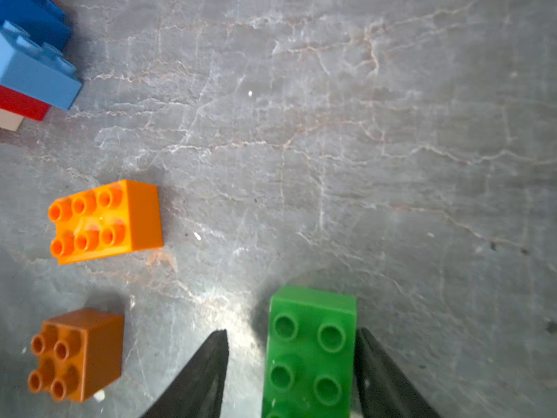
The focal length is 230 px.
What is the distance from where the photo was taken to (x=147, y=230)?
0.120 metres

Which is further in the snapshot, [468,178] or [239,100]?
[239,100]

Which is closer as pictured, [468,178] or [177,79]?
[468,178]

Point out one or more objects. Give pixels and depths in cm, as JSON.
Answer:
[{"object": "green oblong brick", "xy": [310, 347], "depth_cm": 8.2}]

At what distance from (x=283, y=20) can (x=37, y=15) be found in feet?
0.484

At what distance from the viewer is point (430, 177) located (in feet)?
0.297

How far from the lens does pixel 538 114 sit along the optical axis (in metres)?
0.080

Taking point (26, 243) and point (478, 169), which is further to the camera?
point (26, 243)

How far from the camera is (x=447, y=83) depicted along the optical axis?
0.090 m

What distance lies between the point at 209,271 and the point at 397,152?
0.331 feet

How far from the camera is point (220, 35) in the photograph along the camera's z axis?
124 millimetres

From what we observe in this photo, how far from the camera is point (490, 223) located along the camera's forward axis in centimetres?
8.3

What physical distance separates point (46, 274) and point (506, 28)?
0.264 metres

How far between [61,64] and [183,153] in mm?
94

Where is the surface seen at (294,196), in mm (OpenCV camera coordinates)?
(7, -5, 107)

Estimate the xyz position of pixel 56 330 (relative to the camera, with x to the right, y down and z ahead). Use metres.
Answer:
(-0.111, 0.057, 0.123)

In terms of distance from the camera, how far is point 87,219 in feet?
0.391

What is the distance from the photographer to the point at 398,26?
97 millimetres
